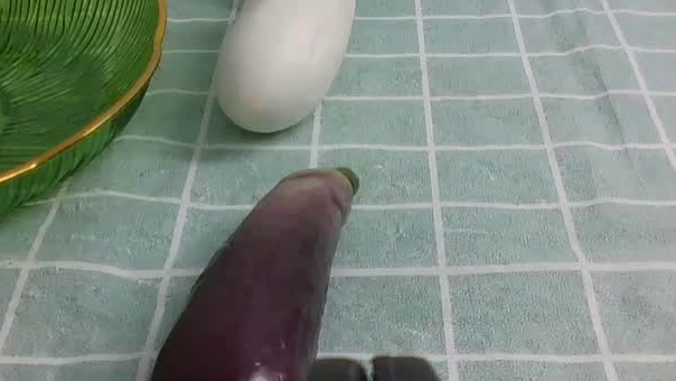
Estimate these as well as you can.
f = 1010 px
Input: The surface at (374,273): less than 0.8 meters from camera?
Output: yep
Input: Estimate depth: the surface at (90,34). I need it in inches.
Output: 18.9 inches
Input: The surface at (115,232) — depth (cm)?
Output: 37.1 centimeters
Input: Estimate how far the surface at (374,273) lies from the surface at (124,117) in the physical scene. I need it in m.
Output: 0.114 meters
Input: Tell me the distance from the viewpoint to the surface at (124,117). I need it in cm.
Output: 38.4 centimeters
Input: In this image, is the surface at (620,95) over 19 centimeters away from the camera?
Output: yep
